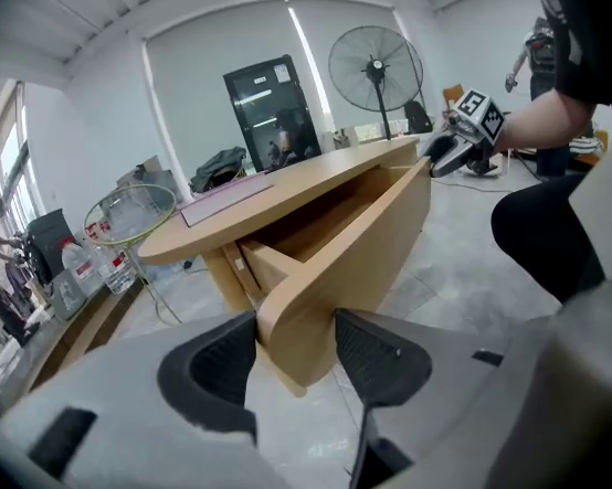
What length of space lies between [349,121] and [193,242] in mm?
2240

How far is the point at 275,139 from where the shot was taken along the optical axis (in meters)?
0.789

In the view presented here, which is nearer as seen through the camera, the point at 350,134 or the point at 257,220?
the point at 257,220

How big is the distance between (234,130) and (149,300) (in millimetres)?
1729

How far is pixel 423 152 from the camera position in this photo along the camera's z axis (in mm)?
286

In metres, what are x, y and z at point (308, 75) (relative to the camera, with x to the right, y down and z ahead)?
(0.067, -1.896, 1.332)

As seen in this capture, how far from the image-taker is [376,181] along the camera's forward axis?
0.365 meters

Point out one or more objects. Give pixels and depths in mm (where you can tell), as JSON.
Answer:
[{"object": "pale blind", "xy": [197, 93], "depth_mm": 1093}, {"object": "pedestal fan", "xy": [375, 64]}]

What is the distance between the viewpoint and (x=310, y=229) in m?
0.330

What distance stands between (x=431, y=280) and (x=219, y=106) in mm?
2162

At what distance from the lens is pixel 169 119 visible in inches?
44.08

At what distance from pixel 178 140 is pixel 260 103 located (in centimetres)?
127.7

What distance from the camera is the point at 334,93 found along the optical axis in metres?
1.490

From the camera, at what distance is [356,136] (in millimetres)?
1589

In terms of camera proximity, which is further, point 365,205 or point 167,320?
point 167,320

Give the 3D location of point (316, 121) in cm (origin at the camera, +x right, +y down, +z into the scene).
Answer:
(13.9, -139.4, 160.4)

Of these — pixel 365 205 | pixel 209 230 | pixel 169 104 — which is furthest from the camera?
pixel 169 104

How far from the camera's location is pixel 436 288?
1.629 feet
